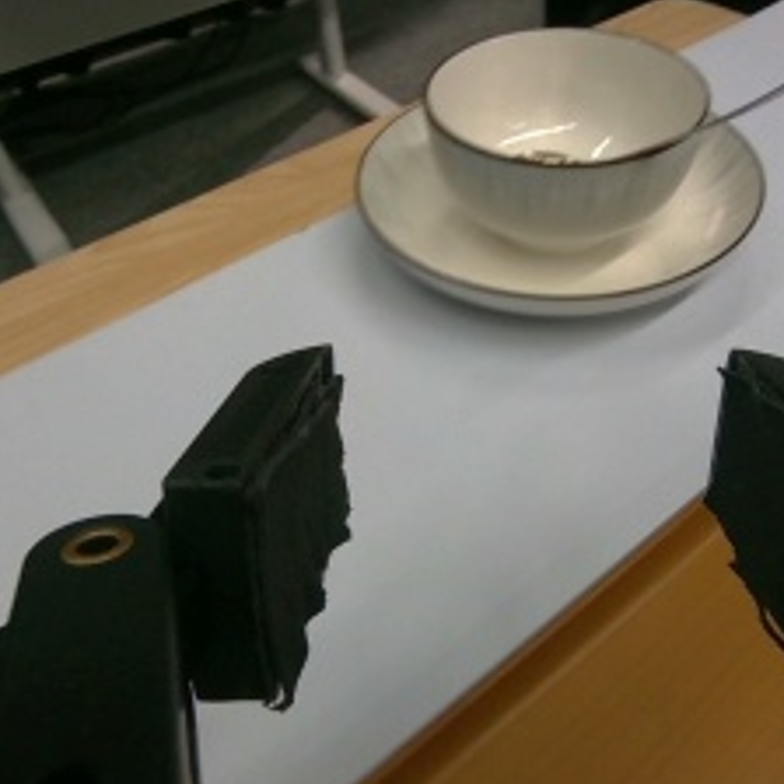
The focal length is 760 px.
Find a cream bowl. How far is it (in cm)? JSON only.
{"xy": [565, 110], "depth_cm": 35.2}
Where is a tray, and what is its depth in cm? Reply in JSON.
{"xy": [645, 705], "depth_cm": 20.8}
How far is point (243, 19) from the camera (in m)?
1.997
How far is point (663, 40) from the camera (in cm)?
53.5
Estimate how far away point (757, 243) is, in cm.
34.6
